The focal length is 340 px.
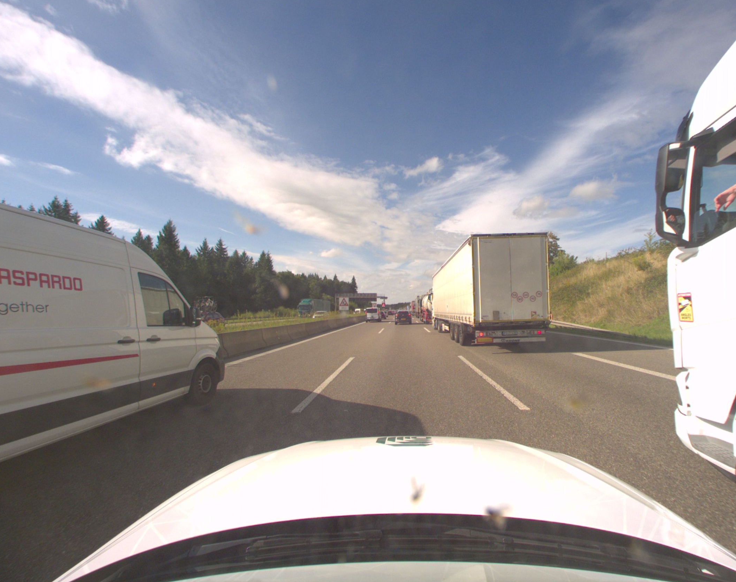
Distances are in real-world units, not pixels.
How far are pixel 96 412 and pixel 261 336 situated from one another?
1246 cm

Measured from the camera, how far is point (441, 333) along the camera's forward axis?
21212mm

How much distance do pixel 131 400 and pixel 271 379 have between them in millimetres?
3546

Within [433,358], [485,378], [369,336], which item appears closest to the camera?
[485,378]

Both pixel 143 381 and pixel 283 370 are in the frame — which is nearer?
pixel 143 381

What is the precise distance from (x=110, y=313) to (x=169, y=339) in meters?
1.12

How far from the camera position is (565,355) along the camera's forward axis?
32.8ft

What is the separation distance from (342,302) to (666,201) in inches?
1624

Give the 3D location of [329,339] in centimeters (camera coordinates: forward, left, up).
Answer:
(1892, 202, -267)

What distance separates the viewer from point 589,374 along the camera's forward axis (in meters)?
7.07

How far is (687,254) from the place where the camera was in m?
2.60

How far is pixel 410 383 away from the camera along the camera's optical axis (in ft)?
23.0

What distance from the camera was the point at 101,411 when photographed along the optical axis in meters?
3.98

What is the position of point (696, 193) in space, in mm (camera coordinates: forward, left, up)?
(2643, -2789, 823)

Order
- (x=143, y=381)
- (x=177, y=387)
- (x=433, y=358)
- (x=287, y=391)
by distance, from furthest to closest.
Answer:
(x=433, y=358), (x=287, y=391), (x=177, y=387), (x=143, y=381)

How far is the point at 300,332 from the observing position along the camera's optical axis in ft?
71.7

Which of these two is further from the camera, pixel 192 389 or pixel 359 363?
pixel 359 363

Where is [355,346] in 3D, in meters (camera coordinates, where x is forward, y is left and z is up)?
(14.73, 0.45, -2.38)

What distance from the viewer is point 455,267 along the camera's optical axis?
1451cm

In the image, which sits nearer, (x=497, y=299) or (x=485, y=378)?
(x=485, y=378)

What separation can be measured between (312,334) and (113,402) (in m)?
19.6

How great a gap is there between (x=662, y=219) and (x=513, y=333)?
9235mm

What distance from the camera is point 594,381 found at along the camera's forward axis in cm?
634
